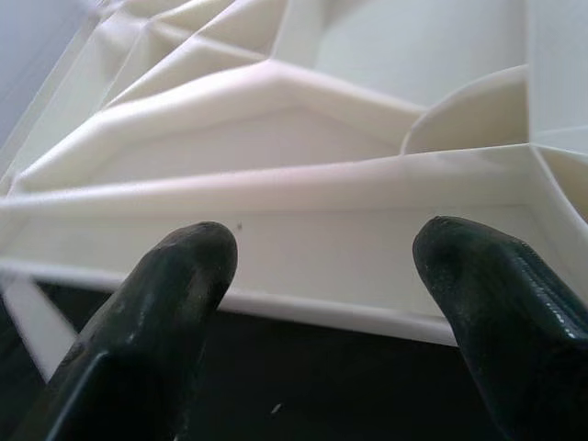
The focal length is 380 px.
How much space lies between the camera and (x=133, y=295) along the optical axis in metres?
0.062

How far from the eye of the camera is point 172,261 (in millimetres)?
70

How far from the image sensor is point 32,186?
28.3 cm

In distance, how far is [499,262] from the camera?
6.7cm

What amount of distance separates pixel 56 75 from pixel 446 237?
1.300 feet

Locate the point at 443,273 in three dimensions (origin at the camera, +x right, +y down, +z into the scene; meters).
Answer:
(0.034, 0.012, 0.086)

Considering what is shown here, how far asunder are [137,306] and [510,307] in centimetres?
6.2

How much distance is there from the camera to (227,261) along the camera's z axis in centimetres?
9.3

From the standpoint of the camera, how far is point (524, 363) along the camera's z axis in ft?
0.198

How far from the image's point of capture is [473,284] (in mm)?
74

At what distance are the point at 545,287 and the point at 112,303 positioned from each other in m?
0.071

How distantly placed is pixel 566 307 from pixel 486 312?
0.014m

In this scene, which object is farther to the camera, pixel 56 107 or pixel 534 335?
pixel 56 107

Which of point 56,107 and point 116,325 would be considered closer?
point 116,325

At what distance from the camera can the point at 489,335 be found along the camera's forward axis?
69 millimetres

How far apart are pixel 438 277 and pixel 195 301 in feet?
0.182

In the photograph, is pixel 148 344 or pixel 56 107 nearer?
pixel 148 344

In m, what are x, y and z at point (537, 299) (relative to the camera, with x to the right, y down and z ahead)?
(0.039, 0.013, 0.059)

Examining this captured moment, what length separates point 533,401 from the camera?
0.195 ft

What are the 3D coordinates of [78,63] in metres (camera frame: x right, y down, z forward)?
(-0.199, -0.143, 0.337)

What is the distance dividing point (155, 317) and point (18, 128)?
14.77 inches
